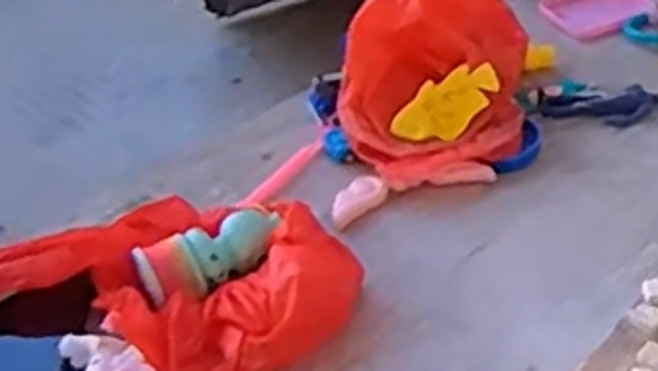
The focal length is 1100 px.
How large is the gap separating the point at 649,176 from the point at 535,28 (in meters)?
0.299

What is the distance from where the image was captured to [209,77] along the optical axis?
6.777 ft

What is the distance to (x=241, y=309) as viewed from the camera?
806 mm

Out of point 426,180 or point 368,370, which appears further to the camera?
point 426,180

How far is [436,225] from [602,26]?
0.376 meters

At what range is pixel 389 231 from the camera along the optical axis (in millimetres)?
915

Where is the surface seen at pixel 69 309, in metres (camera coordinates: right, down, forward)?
(-0.198, 0.095, 0.890)

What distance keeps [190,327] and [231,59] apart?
132.0 cm

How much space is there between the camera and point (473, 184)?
946 millimetres

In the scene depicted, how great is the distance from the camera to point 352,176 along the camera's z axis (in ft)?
3.270

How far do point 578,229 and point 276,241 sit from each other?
0.814 ft

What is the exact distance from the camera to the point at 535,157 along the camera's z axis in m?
0.969

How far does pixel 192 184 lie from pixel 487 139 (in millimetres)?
262

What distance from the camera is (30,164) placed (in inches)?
79.58

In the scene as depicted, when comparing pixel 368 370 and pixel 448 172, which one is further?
pixel 448 172

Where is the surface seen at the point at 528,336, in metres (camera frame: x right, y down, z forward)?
(0.144, 0.110, 0.790)

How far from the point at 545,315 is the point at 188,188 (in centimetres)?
34.2

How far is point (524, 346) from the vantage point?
0.785 meters

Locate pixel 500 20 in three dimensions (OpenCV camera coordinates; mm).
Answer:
(163, -157, 1024)

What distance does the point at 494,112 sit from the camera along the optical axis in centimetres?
99.9
